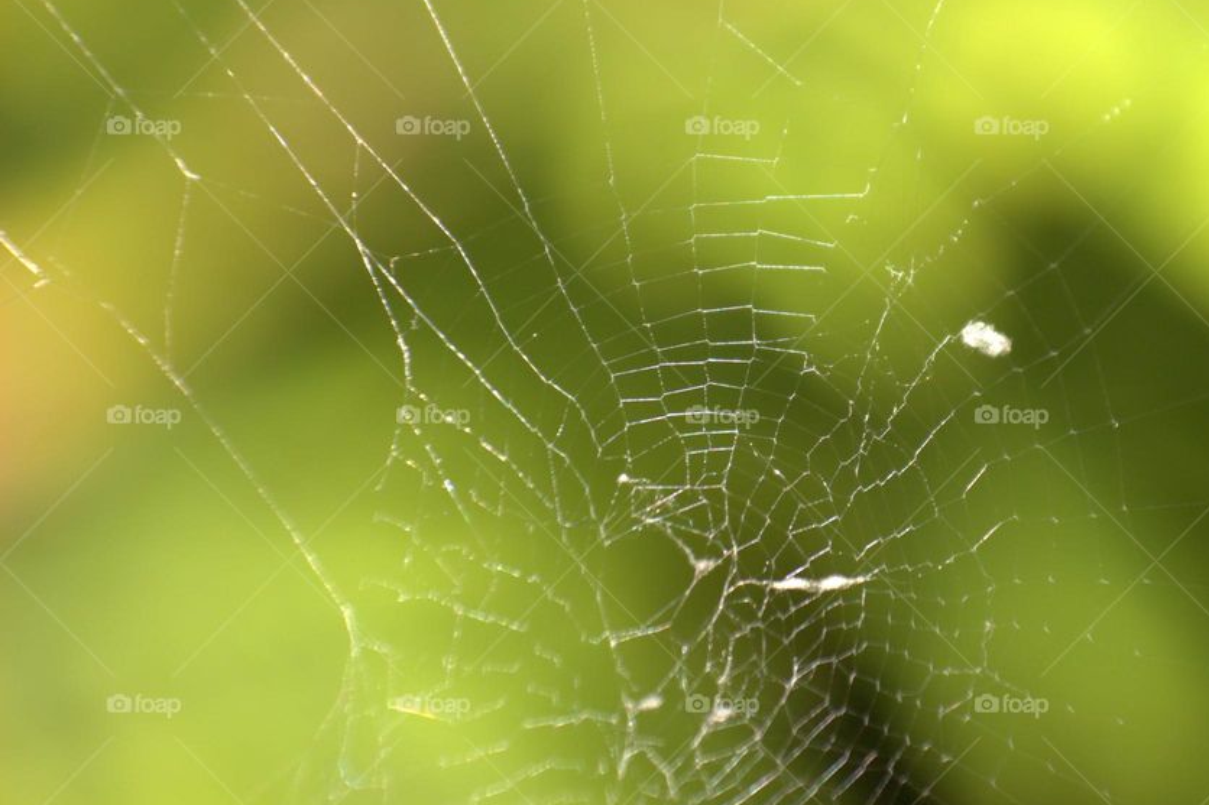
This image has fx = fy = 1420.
[INFO] the white debris on web at [814, 584] overall length: 0.01 m
